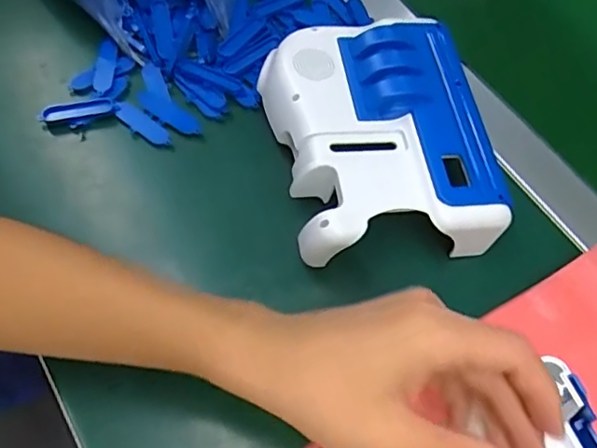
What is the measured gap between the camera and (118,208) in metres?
0.423

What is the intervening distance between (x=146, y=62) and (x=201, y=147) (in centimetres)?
9.5

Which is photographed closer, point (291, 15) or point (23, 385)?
point (291, 15)

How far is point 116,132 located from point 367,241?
0.218 m

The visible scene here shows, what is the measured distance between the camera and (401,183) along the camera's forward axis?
37.1 cm

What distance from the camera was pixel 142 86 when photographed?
473 mm

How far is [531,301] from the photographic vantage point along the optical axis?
383 millimetres

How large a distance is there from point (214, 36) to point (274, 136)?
0.355 feet

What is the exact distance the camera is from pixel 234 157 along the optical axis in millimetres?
434

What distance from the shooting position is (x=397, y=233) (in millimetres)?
379

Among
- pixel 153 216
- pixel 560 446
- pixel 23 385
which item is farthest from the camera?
pixel 23 385

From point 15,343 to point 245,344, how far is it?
149mm

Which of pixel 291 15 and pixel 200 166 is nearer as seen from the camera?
pixel 200 166

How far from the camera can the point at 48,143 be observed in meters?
0.451

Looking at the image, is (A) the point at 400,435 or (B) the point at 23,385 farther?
(B) the point at 23,385

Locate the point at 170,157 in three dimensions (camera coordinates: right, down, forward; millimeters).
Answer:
(-97, -50, 443)

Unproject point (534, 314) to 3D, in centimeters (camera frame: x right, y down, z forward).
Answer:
(15.4, 5.9, 38.3)

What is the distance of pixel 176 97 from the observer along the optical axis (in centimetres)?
46.5

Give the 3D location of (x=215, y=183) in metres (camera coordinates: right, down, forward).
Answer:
(-0.060, -0.029, 0.425)

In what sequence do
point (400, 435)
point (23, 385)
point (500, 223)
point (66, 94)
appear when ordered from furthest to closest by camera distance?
point (23, 385) → point (66, 94) → point (500, 223) → point (400, 435)

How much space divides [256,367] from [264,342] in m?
0.012

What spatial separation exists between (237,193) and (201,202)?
1.07 inches

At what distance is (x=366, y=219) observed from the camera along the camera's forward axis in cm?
35.7
